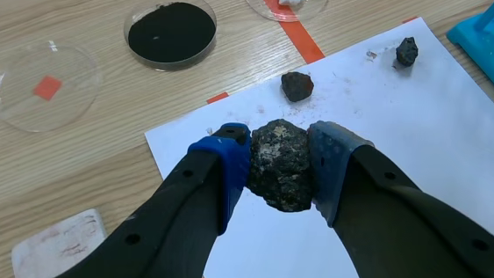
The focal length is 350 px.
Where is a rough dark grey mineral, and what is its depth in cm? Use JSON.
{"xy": [280, 177], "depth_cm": 12.9}
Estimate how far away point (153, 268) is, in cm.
6.9
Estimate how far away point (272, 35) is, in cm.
33.2
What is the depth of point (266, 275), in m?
0.242
